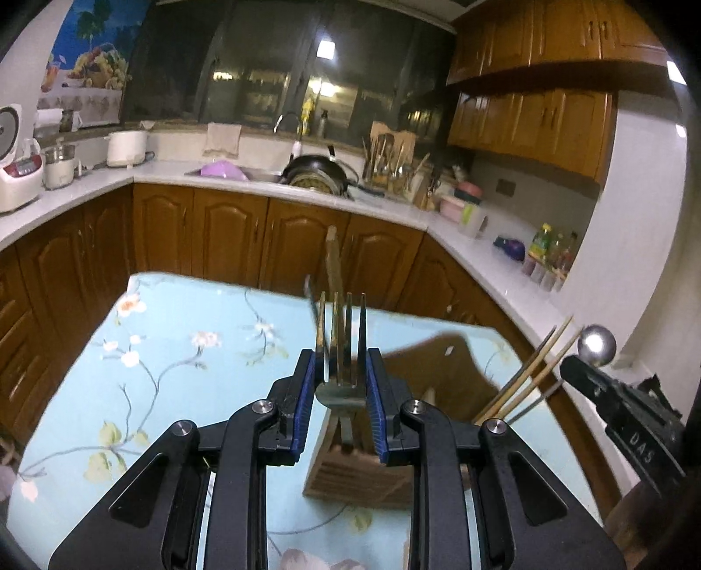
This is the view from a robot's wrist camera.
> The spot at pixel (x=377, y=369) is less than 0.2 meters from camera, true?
Yep.
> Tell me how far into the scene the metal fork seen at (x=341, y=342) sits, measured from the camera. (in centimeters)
12.0 centimeters.
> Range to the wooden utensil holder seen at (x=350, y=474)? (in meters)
0.162 meters.
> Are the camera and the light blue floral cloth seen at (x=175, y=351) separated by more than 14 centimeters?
Yep.
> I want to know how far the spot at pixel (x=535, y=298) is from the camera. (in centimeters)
70.4 centimeters.
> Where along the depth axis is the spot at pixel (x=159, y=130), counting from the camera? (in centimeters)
125.4 centimeters.
